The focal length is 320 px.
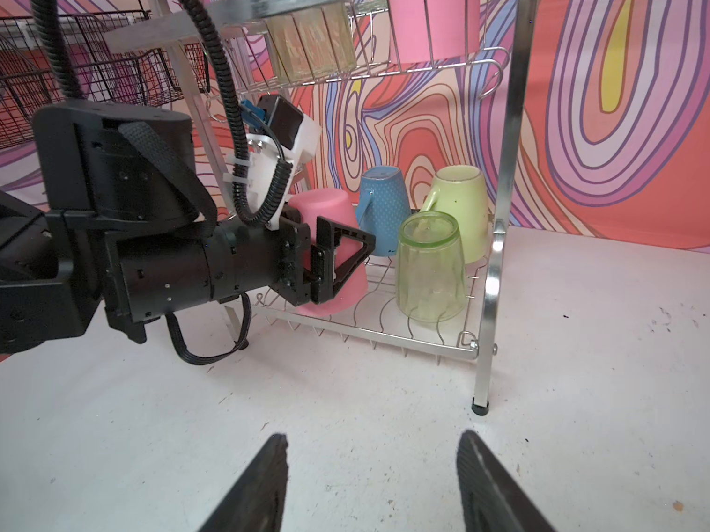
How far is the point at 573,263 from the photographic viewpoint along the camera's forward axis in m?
0.463

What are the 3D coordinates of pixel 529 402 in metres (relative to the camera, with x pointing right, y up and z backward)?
(0.176, -0.129, -0.306)

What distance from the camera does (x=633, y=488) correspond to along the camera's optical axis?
23.8 cm

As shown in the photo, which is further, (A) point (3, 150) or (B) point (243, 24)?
(A) point (3, 150)

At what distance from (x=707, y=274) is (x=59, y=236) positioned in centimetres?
67.2

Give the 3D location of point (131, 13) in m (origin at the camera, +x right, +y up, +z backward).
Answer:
(-0.391, 0.416, -0.571)

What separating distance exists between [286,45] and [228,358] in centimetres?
34.3

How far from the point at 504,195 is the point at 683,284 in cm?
34.7

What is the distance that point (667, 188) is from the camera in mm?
455

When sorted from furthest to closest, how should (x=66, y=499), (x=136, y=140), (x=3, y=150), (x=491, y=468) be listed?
(x=3, y=150) > (x=66, y=499) > (x=136, y=140) > (x=491, y=468)

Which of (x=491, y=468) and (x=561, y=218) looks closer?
(x=491, y=468)

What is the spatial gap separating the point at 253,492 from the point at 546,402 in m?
0.326

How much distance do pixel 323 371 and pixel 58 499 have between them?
27.1 centimetres

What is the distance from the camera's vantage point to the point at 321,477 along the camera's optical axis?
0.284m

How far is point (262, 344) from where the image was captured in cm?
43.1

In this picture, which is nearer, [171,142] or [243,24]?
[171,142]

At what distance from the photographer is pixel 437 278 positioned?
0.311 m

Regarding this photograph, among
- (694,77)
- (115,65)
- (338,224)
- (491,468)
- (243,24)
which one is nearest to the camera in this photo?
(491,468)

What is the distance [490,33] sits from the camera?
495 mm

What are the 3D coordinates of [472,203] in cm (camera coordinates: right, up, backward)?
(14.2, 7.1, -37.3)

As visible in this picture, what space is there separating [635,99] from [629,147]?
0.062 meters

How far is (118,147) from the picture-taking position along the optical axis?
0.163 metres

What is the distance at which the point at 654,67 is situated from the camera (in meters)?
0.410
